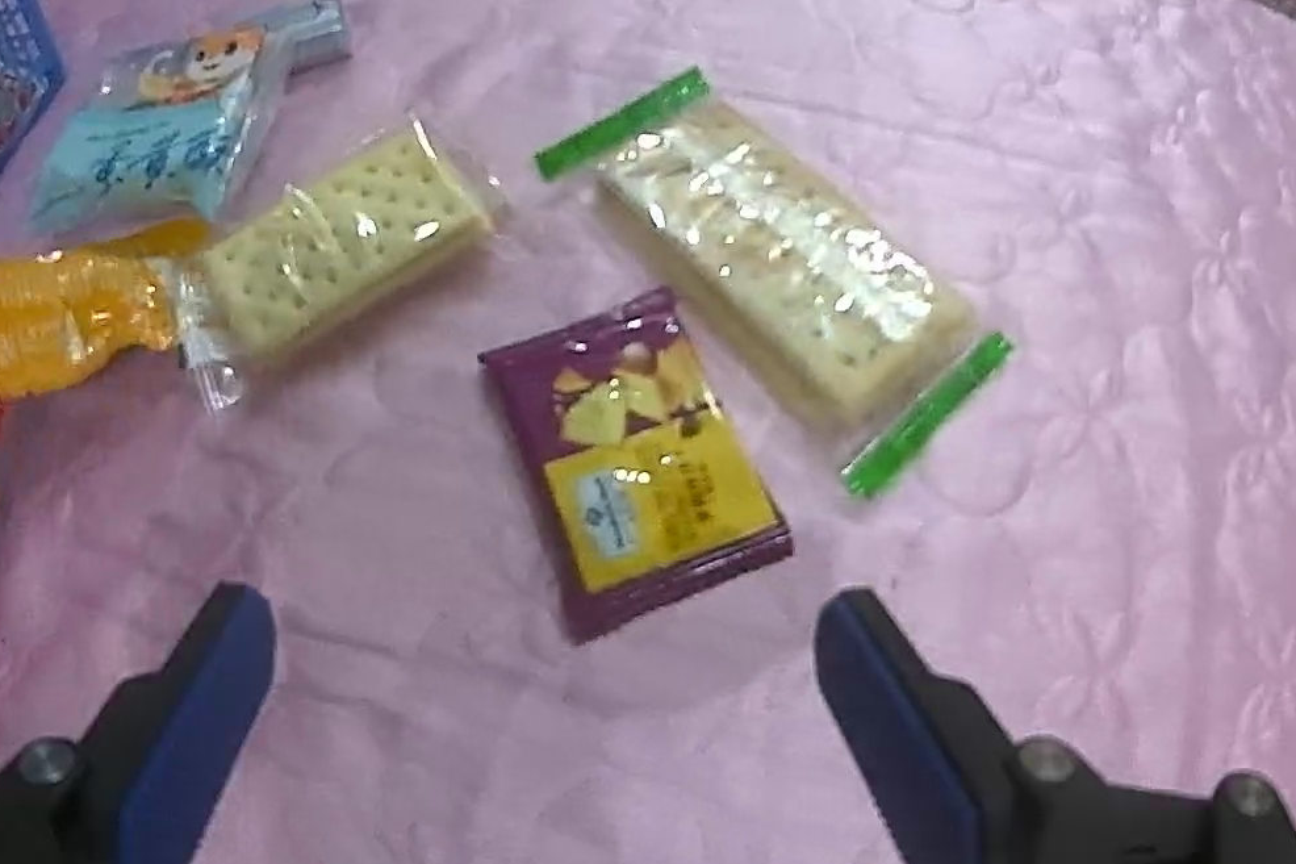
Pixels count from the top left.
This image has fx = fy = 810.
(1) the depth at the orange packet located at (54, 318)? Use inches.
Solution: 8.0 in
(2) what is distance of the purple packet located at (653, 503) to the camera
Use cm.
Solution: 18.2 cm
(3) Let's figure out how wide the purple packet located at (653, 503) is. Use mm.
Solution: 50 mm
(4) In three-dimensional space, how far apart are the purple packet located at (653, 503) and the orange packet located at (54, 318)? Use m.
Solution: 0.174 m
